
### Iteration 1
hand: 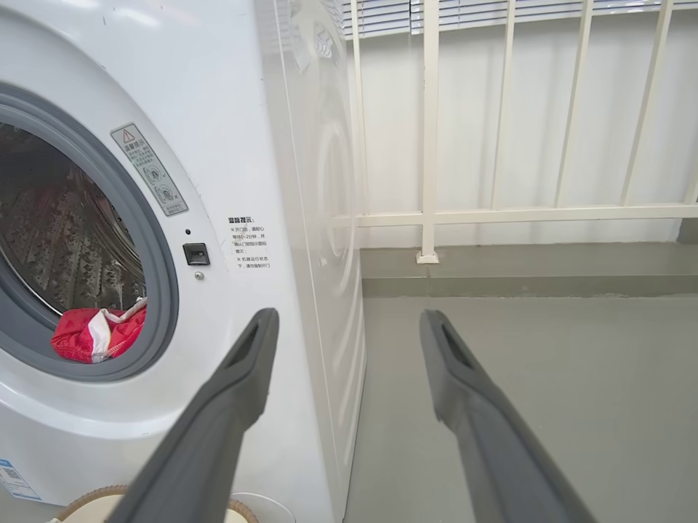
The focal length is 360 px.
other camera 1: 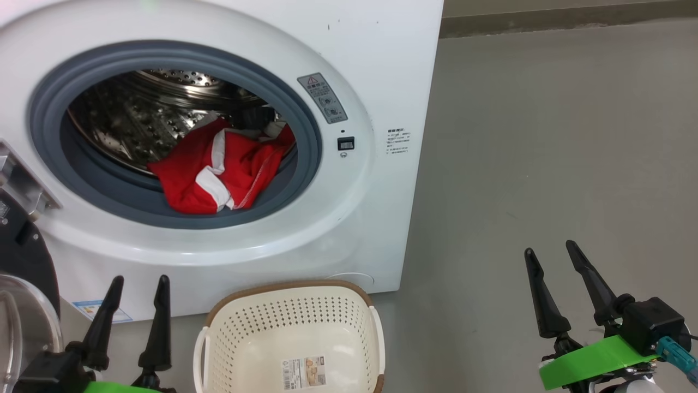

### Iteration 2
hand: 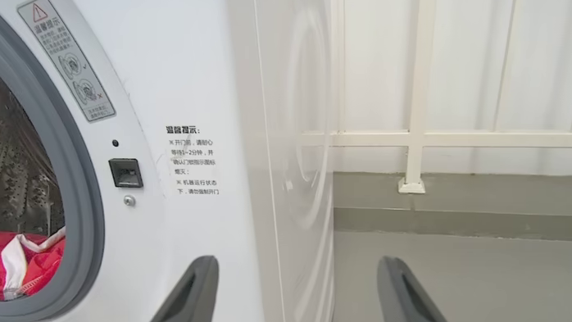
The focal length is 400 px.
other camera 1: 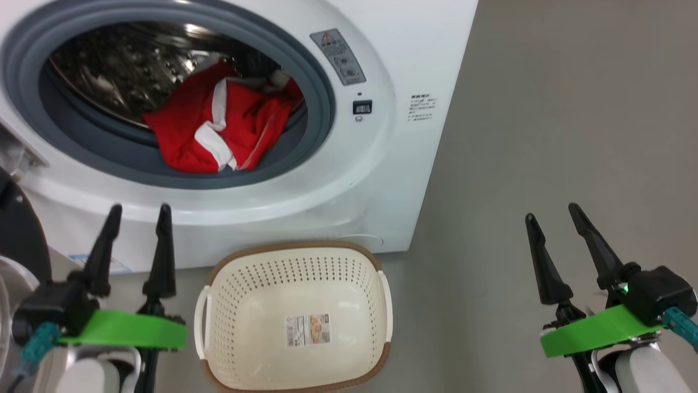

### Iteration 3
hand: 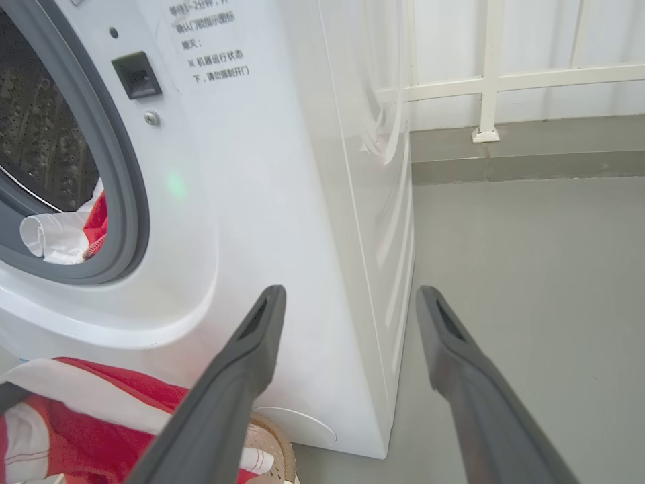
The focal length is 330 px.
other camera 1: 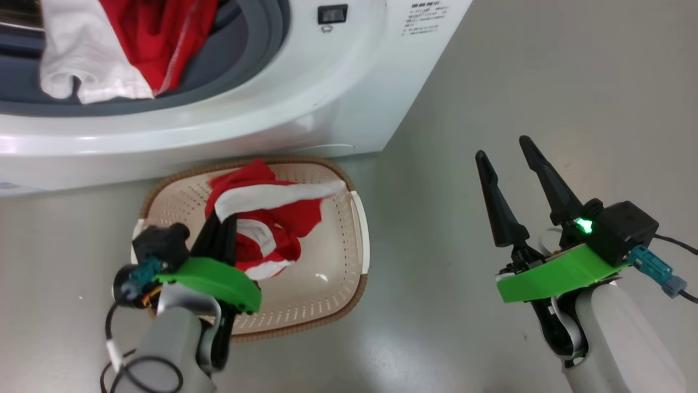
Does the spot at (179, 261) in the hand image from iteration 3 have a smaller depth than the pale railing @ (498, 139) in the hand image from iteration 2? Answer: yes
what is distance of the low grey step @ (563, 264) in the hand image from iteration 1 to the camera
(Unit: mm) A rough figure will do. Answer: 1191
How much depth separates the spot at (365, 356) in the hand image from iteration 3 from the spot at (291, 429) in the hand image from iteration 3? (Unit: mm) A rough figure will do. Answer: 122
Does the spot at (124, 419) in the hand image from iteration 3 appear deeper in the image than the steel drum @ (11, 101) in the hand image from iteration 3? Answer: no
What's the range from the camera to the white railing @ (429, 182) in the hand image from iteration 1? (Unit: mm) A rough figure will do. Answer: 1200
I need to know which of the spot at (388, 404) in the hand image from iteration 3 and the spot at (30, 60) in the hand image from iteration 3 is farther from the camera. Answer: spot at (30, 60) in the hand image from iteration 3
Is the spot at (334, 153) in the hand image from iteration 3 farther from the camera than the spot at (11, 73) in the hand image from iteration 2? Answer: no
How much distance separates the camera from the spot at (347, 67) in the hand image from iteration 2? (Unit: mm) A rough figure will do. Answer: 1258
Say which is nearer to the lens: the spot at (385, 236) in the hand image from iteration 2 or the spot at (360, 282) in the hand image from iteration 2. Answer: spot at (360, 282) in the hand image from iteration 2
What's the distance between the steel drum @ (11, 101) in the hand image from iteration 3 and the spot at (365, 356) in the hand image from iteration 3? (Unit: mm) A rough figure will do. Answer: 626
